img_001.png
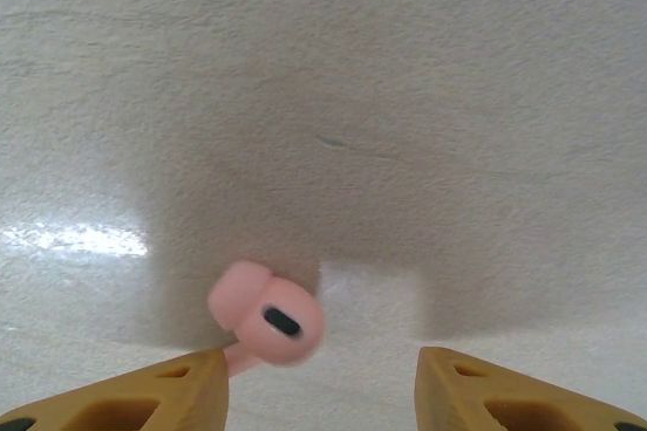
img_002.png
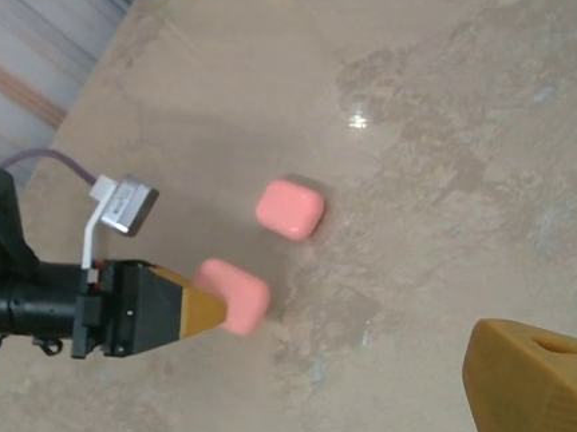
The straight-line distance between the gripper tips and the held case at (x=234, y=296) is 12.0 inches.
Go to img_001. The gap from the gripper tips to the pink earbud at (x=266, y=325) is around 0.8 inches.
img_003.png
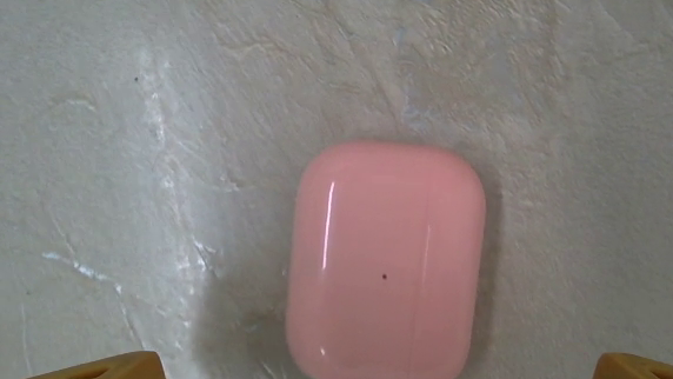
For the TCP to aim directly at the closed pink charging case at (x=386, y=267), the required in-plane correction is 0.1 inches to the right and 0.5 inches up.
